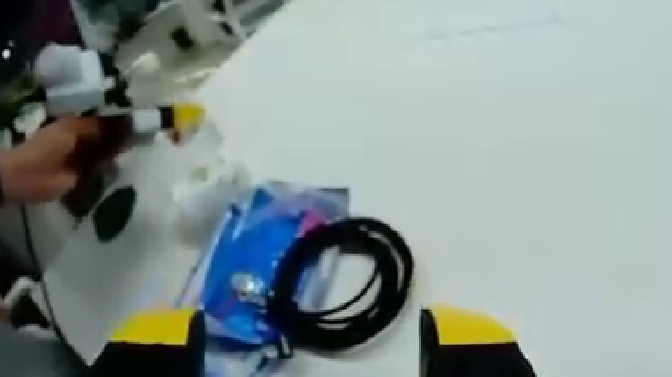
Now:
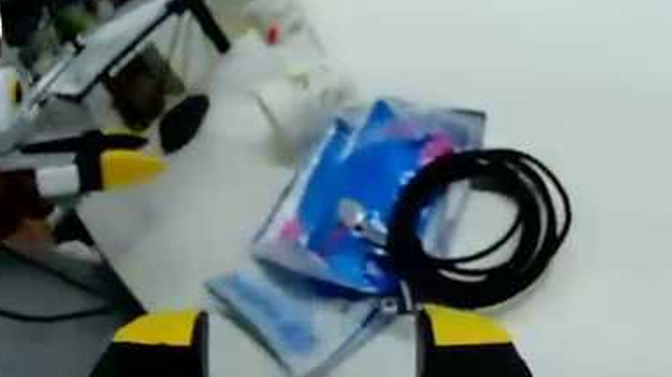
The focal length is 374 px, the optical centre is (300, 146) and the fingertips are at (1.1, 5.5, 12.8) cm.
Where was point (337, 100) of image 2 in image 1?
[231, 187]
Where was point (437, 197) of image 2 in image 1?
[312, 262]
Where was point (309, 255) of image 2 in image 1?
[208, 317]
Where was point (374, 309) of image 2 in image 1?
[264, 356]
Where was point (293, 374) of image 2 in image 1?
out of view
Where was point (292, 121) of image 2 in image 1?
[195, 210]
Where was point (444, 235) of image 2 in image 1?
[317, 293]
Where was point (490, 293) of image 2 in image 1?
[353, 336]
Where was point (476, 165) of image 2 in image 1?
[341, 234]
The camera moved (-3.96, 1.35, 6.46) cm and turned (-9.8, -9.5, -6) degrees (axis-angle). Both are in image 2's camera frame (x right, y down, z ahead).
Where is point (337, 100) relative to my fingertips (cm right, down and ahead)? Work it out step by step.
Match in image 1: (231, 187)
Lens distortion: small
With the camera's turn undone = (231, 187) rotated by (9.8, 9.5, 6) degrees = (293, 119)
Disparity in x = 293 - 337 = -44 px
Pixels from centre = 293 - 300 = -7 px
Depth = (focal length · move right - pixels from centre · move ahead) / disparity = (374 · (-3.96) - (-7) · 6.46) / (-44) = (-1481.04 - (-45.22)) / (-44) = -1435.82 / (-44) = 32.6 cm
Right of the camera = (x - centre x) · depth / focal length = (337 - 300) · 32.6 / 374 = 3.2 cm
Down from the camera = (y - centre y) · depth / focal length = (100 - 146) · 32.6 / 374 = -4.0 cm
Offset = (right, down, depth) - fingertips = (3.2, -4.0, 32.6) - (1.1, 5.5, 12.8) = (2.1, -9.5, 19.8) cm
If I closed now, would that point be between the fingertips? no
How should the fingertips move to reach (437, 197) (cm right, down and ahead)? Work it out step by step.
Match in image 1: (312, 262)
Lens distortion: too large to triangulate
Depth by eye ≈ 22.9 cm
Right of the camera ≈ 8.9 cm
Down from the camera ≈ 3.3 cm
Offset = (right, down, depth) - fingertips = (8.9, 3.3, 22.9) - (1.1, 5.5, 12.8) = (7.8, -2.2, 10.1) cm
If I closed now, would that point be between the fingertips? no
